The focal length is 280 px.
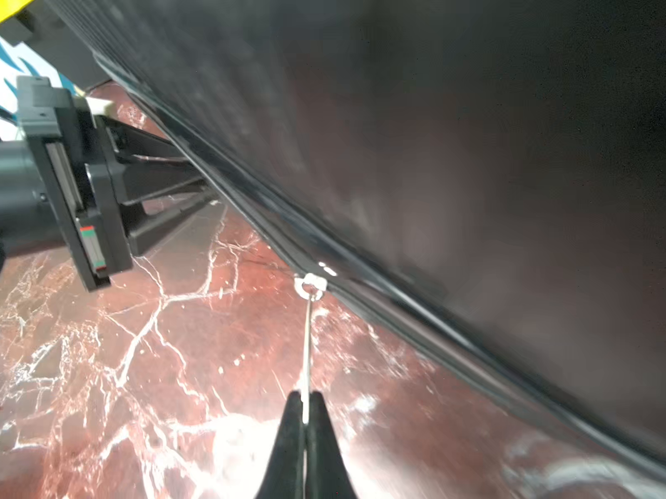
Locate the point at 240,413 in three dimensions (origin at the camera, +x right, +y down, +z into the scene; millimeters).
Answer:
(-69, 113, 202)

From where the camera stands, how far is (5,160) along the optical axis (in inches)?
4.60

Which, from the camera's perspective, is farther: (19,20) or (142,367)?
(19,20)

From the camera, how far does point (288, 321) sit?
218 millimetres

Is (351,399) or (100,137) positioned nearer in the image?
(100,137)

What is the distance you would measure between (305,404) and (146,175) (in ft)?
0.459

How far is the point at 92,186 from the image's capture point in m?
0.127

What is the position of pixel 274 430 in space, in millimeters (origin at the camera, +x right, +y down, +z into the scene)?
(-42, 117, 192)

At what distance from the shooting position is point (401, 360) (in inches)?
7.44

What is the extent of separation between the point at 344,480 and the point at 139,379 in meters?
0.254

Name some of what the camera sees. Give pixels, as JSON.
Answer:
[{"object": "slider", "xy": [310, 285]}]

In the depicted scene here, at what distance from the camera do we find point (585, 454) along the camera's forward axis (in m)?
0.154

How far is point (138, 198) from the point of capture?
14.7 cm

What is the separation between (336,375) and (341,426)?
29 millimetres

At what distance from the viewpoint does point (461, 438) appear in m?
0.168

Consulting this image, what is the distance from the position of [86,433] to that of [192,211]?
0.720ft

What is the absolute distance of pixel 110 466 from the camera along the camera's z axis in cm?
21.2
